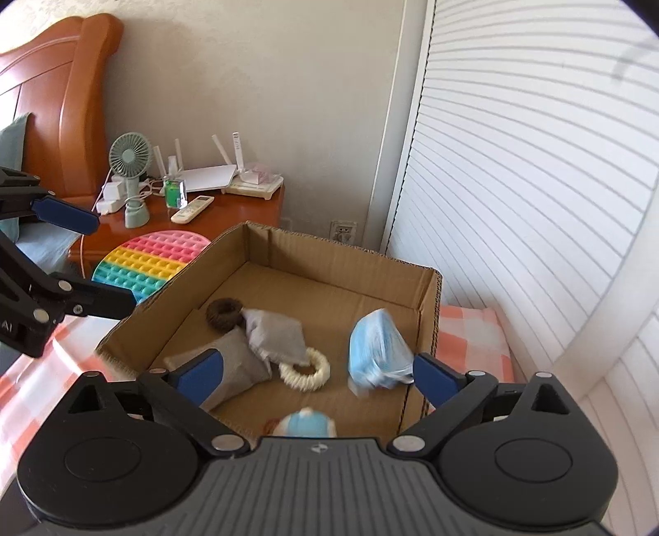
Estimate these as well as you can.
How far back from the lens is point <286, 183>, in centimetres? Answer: It's 88.9 centimetres away.
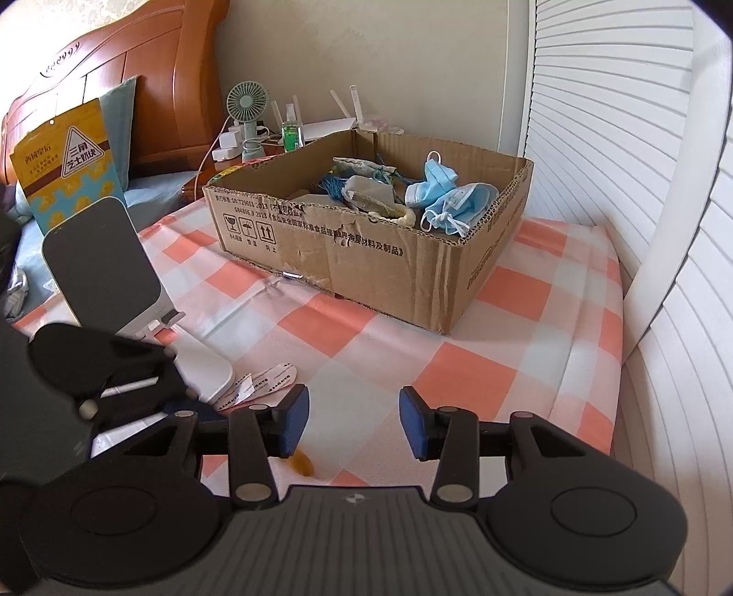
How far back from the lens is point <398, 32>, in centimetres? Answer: It's 68.5 centimetres away.
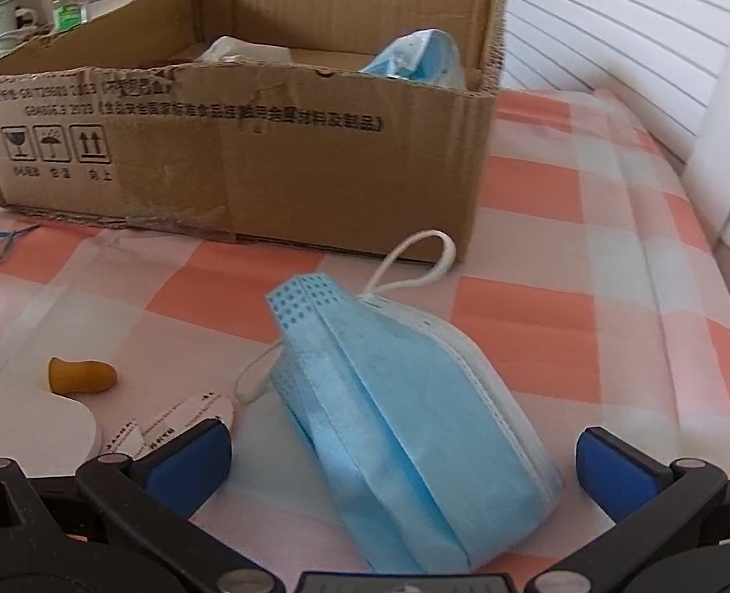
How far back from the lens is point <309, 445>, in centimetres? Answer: It's 15.4 centimetres away.
